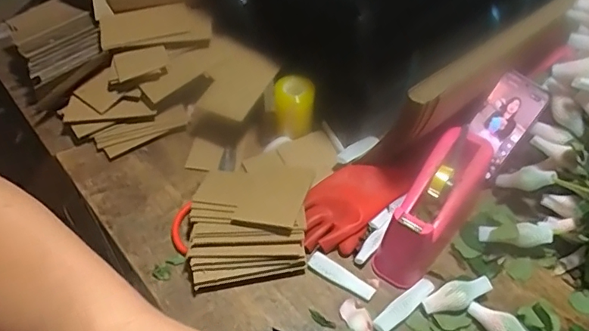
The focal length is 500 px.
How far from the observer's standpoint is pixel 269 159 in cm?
73.0

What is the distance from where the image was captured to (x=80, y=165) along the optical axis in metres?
0.734

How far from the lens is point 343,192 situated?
673 mm

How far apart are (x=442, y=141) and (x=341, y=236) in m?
0.178

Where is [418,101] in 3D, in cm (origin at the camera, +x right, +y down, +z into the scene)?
(13.9, -7.2, 56.0)

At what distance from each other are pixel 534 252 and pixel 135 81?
0.610 metres

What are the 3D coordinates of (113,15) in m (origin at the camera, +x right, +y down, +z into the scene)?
(-0.290, -0.240, 0.797)

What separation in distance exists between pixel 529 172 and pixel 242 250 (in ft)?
1.250

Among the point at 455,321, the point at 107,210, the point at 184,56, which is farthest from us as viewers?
the point at 184,56

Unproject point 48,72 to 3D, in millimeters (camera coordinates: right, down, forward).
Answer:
(-383, -145, 777)

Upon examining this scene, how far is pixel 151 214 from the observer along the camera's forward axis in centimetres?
68.4

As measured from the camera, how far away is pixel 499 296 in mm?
614

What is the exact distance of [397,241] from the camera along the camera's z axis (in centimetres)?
59.1

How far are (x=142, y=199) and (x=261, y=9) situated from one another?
32.5cm

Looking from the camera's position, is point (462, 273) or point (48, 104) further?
point (48, 104)

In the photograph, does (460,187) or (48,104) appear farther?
(48,104)

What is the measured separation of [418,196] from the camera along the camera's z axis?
24.58 inches

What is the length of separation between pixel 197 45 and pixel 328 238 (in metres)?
0.365

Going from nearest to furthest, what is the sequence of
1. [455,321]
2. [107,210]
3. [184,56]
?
[455,321], [107,210], [184,56]

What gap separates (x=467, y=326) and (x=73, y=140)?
0.614 metres

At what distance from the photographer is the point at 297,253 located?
2.022ft

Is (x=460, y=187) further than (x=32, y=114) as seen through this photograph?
No

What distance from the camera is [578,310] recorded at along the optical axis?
1.994 feet
